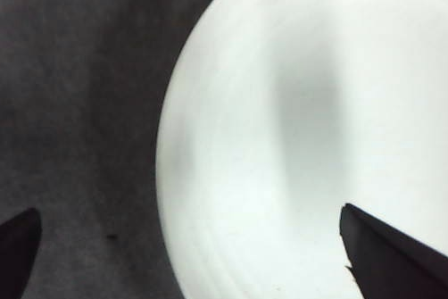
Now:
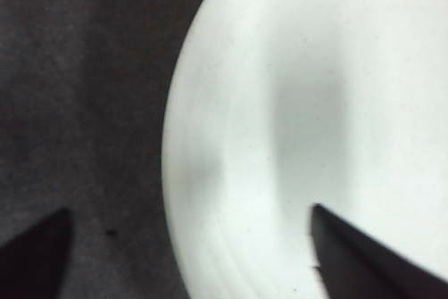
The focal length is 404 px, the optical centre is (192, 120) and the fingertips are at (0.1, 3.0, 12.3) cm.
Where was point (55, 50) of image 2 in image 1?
[64, 77]
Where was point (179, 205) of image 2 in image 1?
[171, 207]
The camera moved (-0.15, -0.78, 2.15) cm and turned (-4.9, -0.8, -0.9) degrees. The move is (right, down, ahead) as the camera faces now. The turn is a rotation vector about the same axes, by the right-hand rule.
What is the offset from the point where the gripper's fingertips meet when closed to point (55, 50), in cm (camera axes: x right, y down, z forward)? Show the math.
Same point in image 1: (64, 77)
Lens distortion: small
Corrected for the turn = (64, 77) rotated by (4.9, 0.8, 0.9) degrees = (70, 40)
Shift in x = 70 − 55 = 15 px
Pixels from centre = 70 − 192 = -122 px
Depth = (focal length × move right − pixels from centre × move ahead) / shift = (404 × (-0.15) − (-122) × 2.15) / 15 = (-60.6 − (-262.3)) / 15 = 201.7 / 15 = 13.4 cm
Right of the camera = (x − centre x) × depth / focal length = (55 − 192) × 13.4 / 404 = -4.5 cm
Down from the camera = (y − centre y) × depth / focal length = (50 − 120) × 13.4 / 404 = -2.3 cm
Offset = (right, down, depth) − fingertips = (-4.5, -2.3, 13.4) − (0.1, 3.0, 12.3) = (-4.6, -5.3, 1.1) cm
Between the fingers? no
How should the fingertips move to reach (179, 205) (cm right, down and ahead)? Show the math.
Same point in image 1: (171, 207)
Lens distortion: small
Corrected for the turn = (171, 207) rotated by (4.9, 0.8, 0.9) degrees = (176, 171)
Shift in y = 171 − 205 = -34 px
Pixels from centre = 171 − 120 = 51 px
Depth = (focal length × move down − pixels from centre × move ahead) / shift = (404 × (-0.78) − 51 × 2.15) / (-34) = (-315.12 − 109.65) / (-34) = -424.77 / (-34) = 12.5 cm
Right of the camera = (x − centre x) × depth / focal length = (179 − 192) × 12.5 / 404 = -0.4 cm
Down from the camera = (y − centre y) × depth / focal length = (205 − 120) × 12.5 / 404 = 2.6 cm
Offset = (right, down, depth) − fingertips = (-0.4, 2.6, 12.5) − (0.1, 3.0, 12.3) = (-0.5, -0.4, 0.2) cm
Between the fingers? yes
